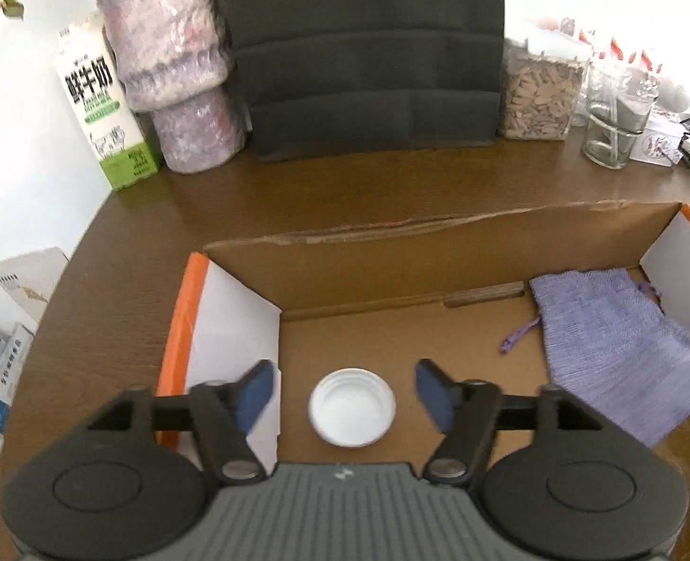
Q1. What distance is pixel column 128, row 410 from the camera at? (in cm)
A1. 7.9 centimeters

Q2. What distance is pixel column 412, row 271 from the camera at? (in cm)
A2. 20.3 centimeters

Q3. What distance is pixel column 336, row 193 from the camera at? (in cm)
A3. 31.7 centimeters

